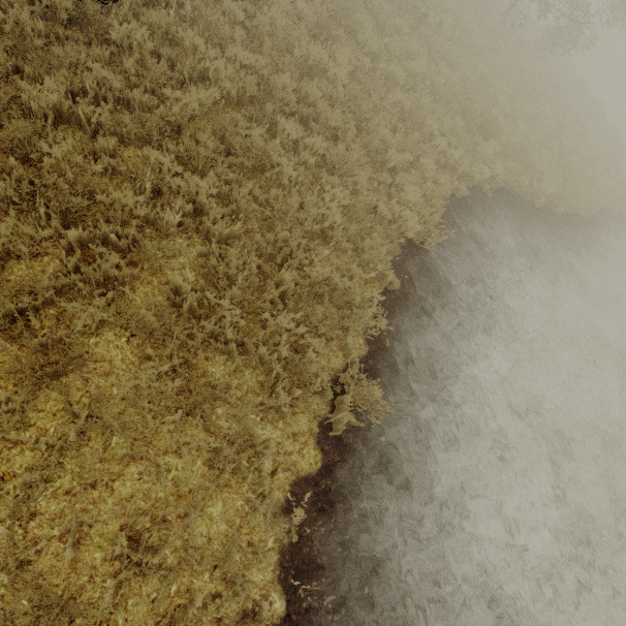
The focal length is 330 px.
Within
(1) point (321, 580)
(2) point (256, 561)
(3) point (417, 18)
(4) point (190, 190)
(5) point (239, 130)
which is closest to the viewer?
(2) point (256, 561)

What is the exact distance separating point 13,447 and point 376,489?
154 inches

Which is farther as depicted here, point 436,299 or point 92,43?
point 436,299

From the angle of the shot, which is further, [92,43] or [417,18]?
[417,18]

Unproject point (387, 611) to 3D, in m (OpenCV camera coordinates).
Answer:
(0.87, 3.46, 3.79)

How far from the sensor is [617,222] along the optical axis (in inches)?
597

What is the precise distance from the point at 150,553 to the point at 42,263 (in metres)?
3.11

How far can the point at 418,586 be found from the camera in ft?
13.4

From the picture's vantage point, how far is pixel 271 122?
5.98 meters

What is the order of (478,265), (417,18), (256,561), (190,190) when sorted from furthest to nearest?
1. (417,18)
2. (478,265)
3. (190,190)
4. (256,561)

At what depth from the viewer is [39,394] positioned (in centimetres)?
299

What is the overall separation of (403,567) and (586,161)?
62.8 ft

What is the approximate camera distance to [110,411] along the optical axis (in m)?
3.33

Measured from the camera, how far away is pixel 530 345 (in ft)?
25.1

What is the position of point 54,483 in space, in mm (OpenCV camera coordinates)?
(-2273, 1505, 2922)

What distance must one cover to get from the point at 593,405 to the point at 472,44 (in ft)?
48.8

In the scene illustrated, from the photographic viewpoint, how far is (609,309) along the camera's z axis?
10718mm

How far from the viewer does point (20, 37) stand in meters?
4.69

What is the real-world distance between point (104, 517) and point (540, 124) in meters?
18.7

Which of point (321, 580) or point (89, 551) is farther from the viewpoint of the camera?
point (321, 580)

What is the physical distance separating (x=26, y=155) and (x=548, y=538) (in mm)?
9356

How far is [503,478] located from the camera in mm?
5559

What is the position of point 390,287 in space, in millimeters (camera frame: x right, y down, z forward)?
(1404, -451, 5920)
